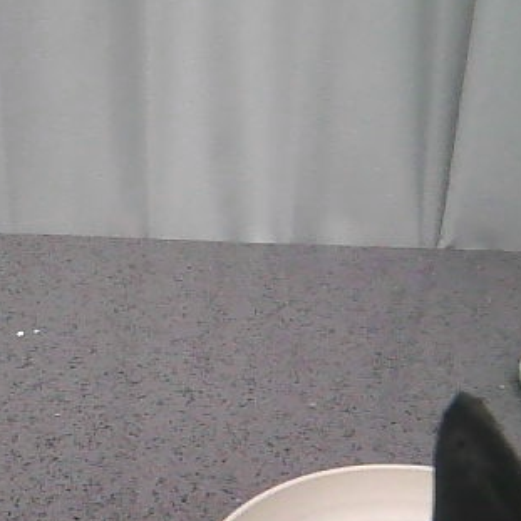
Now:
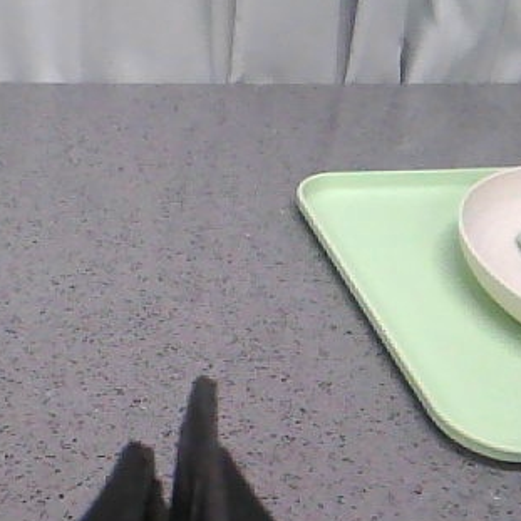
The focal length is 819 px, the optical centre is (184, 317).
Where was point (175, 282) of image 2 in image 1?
[390, 454]
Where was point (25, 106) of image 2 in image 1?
[239, 264]
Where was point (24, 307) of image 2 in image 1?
[240, 467]
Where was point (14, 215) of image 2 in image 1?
[229, 372]
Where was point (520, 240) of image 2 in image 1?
out of view
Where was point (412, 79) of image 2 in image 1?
out of view
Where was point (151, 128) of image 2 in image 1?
[360, 290]
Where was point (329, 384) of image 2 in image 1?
out of view
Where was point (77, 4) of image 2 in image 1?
[294, 173]
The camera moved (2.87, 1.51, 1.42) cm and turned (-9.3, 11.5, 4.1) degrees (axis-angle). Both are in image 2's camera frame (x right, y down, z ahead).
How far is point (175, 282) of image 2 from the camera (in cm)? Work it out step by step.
In image 1: (390, 454)
Lens distortion: small
Corrected for the turn = (390, 454) rotated by (9.3, -11.5, -4.1) degrees = (224, 309)
Shift in x = 224 - 175 = 49 px
Pixels from centre = 224 - 184 = 40 px
Depth = (focal length * move right - pixels from centre * move ahead) / shift = (819 * 2.87 - 40 * 1.42) / 49 = (2350.53 - 56.8) / 49 = 2293.73 / 49 = 46.8 cm
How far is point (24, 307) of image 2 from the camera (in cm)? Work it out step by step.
In image 1: (240, 467)
Lens distortion: small
Corrected for the turn = (240, 467) rotated by (9.3, -11.5, -4.1) degrees = (81, 334)
Shift in x = 81 - 24 = 57 px
Pixels from centre = 81 - 184 = -103 px
Depth = (focal length * move right - pixels from centre * move ahead) / shift = (819 * 2.87 - (-103) * 1.42) / 57 = (2350.53 - (-146.26)) / 57 = 2496.79 / 57 = 43.8 cm
